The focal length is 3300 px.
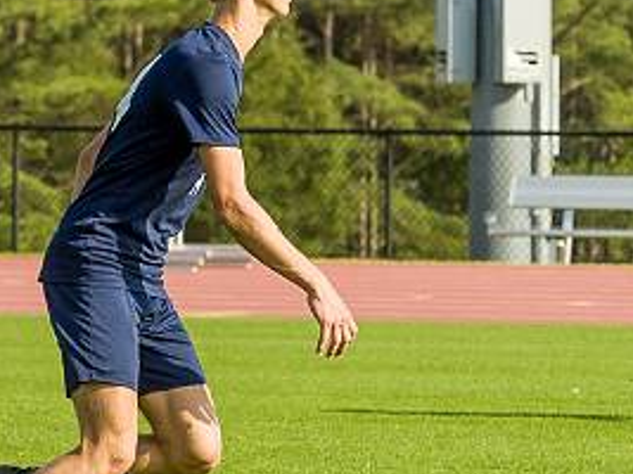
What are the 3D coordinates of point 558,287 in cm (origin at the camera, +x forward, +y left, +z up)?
(3069, -225, -48)

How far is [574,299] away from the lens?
94.0 ft

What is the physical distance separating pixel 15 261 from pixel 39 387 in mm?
17169

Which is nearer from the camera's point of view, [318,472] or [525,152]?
[318,472]

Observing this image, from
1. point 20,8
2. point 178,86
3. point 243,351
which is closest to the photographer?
point 178,86

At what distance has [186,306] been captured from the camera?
2631 centimetres

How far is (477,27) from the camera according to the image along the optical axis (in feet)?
122

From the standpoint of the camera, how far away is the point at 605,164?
64390 mm

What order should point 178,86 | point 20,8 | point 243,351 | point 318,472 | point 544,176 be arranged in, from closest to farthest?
point 178,86
point 318,472
point 243,351
point 544,176
point 20,8

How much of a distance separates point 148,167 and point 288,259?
493 millimetres

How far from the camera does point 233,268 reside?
32.8 meters

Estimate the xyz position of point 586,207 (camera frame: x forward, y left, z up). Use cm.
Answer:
(3545, -291, 32)

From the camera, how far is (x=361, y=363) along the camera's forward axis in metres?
20.0

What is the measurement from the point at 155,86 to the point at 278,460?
5395 millimetres

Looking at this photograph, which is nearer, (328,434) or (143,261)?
(143,261)

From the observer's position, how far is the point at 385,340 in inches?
888

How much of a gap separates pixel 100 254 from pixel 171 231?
24 cm

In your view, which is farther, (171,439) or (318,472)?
(318,472)

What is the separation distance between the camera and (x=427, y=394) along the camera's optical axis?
17532 millimetres

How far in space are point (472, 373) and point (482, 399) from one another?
208 cm

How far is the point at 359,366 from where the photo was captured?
19.8 metres

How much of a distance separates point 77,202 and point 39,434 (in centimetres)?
633

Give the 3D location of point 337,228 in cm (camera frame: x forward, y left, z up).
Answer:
(7062, -46, 18)
